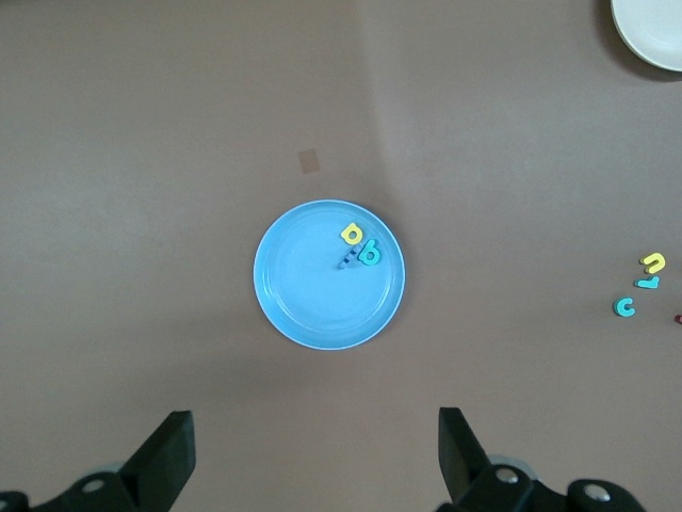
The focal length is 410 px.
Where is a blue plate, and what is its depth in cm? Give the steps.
Pixel: (325, 306)
Endpoints: (254, 274), (404, 274)
Size in the image = 404 - 254 = 150 px
Physical size ≈ 19.7 cm
Distance from the camera = focal length · physical size / size in the image = 410 · 19.7 / 150 = 53.8 cm
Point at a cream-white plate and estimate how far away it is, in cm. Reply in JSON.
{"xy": [650, 24], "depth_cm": 51.3}
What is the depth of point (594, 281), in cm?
54.7
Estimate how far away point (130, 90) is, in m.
0.550
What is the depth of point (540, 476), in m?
0.576
